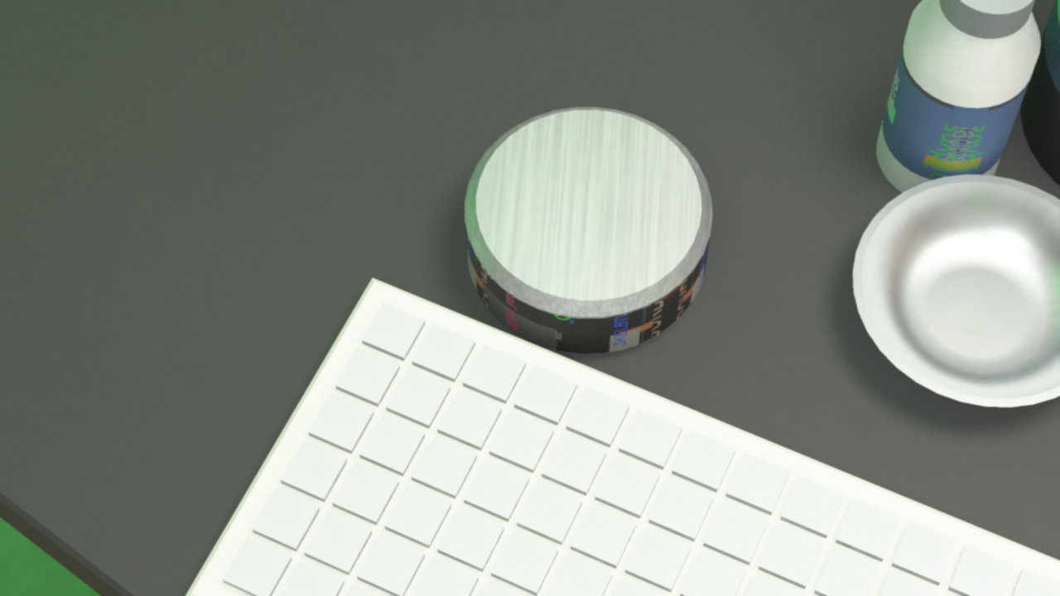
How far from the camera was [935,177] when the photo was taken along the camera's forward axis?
0.691 metres

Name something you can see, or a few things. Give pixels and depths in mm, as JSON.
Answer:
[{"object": "bowl", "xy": [966, 289], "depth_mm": 684}]

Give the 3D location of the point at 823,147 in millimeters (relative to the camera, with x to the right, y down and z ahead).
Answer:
(108, -55, 718)

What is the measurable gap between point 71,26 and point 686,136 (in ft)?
0.783

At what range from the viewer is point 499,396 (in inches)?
25.55

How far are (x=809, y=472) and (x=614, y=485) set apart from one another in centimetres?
6.4

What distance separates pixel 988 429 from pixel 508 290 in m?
0.170

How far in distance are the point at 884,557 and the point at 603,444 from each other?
97 mm

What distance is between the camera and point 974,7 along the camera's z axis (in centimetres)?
62.2

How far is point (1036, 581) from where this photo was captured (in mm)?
616

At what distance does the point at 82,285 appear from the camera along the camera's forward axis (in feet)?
2.264

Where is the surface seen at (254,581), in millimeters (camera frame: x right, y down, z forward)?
(-87, 90, 617)

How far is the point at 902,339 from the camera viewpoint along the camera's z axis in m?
0.671

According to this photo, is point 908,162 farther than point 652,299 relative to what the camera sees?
Yes

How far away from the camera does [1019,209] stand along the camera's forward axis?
0.687m

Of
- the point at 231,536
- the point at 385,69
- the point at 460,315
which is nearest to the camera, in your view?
the point at 231,536

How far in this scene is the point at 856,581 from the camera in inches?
24.27

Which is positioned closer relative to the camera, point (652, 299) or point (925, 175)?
point (652, 299)
